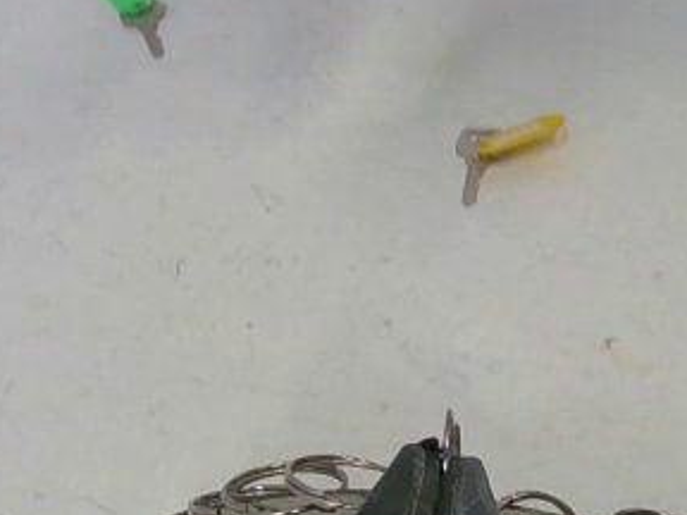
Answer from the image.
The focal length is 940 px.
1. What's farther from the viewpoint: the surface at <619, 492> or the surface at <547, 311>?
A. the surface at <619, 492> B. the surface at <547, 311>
B
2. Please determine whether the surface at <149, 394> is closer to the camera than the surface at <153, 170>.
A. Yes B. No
A
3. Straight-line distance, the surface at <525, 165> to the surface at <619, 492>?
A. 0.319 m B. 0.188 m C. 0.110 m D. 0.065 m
B
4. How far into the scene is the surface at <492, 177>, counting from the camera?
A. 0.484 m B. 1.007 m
A
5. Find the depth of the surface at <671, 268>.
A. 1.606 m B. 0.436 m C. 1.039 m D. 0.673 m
B
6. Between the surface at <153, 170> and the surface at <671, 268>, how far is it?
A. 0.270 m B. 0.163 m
A
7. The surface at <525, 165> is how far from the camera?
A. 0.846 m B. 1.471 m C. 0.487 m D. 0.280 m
C
